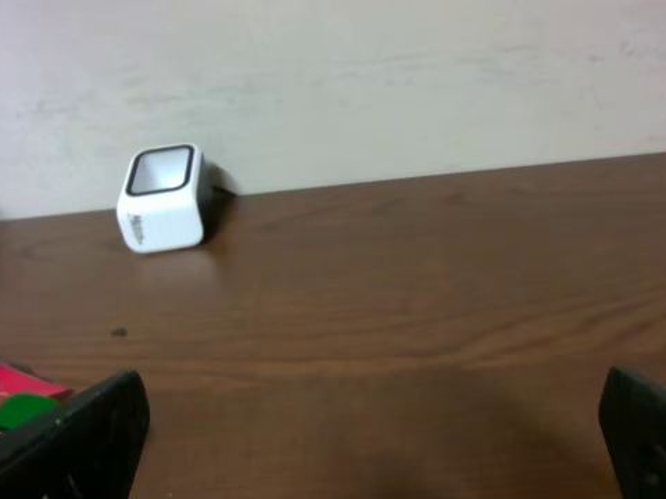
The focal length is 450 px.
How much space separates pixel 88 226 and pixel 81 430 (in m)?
0.622

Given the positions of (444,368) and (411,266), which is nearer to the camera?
(444,368)

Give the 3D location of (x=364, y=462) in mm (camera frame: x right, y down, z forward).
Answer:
(19, 125, 264)

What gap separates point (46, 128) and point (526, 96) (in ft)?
1.982

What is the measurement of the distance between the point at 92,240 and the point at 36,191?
144 mm

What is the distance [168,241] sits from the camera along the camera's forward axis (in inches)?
20.25

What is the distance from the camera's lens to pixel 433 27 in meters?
0.495

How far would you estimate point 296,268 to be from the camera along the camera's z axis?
0.458 m

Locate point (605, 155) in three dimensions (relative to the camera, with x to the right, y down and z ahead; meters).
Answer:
(0.356, -0.122, 0.558)

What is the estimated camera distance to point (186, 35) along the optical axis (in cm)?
52.4

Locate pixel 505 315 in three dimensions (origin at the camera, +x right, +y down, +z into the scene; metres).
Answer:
(0.138, 0.052, 0.349)

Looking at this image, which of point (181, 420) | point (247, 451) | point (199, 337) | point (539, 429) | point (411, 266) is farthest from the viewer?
point (411, 266)

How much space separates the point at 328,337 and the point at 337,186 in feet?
0.977

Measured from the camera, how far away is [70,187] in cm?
64.3

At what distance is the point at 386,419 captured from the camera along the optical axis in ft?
0.940

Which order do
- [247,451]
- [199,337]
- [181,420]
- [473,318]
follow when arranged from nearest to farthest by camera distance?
1. [247,451]
2. [181,420]
3. [473,318]
4. [199,337]

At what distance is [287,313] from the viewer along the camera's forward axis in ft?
1.297

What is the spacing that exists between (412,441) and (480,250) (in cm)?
22.3

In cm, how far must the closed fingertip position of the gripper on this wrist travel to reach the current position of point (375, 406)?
21.4

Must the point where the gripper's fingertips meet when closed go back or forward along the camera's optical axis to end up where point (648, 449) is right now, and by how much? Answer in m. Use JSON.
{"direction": "back", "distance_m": 0.017}

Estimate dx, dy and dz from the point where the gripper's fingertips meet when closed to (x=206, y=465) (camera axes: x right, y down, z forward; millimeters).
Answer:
(-84, 97, 186)

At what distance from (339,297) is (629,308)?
23.6 cm

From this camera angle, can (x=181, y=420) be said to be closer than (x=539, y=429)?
No

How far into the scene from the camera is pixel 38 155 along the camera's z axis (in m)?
0.621

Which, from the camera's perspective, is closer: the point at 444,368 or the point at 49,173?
the point at 444,368

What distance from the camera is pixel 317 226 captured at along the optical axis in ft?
1.722

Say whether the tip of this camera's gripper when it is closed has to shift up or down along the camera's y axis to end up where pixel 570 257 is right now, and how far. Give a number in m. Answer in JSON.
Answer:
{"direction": "up", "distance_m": 0.027}
